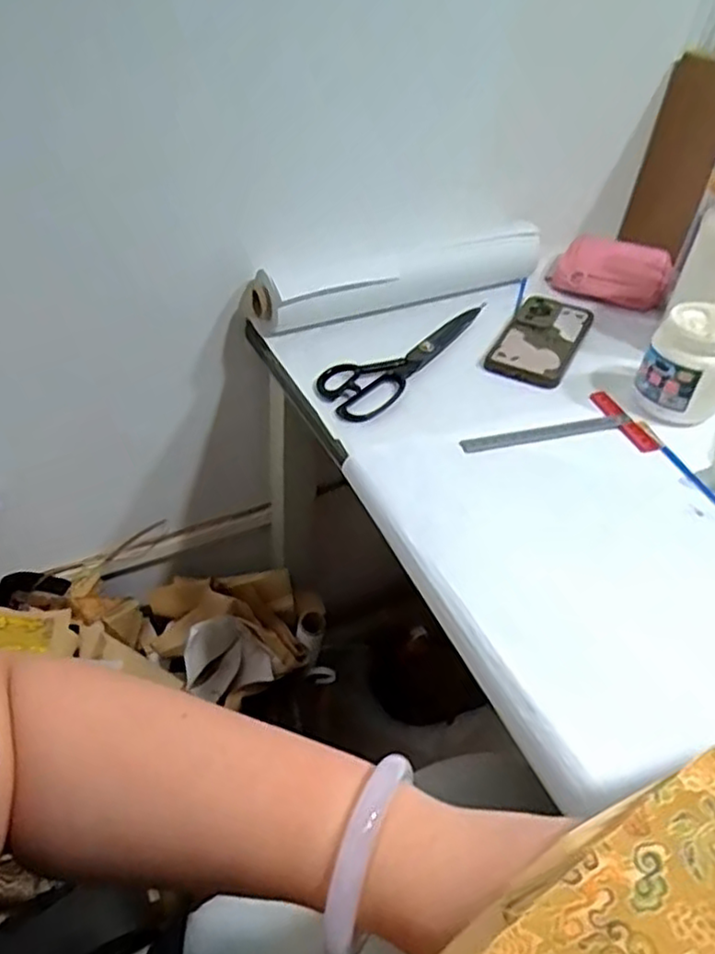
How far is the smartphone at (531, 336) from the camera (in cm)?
74.7
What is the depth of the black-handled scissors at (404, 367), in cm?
73.1
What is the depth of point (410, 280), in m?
0.759
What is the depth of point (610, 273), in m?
0.818
